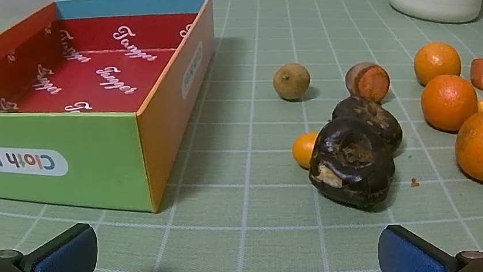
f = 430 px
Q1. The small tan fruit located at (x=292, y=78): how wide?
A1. About 2.7 cm across.

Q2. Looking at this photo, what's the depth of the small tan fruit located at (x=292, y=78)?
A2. Roughly 30.5 cm from the viewpoint.

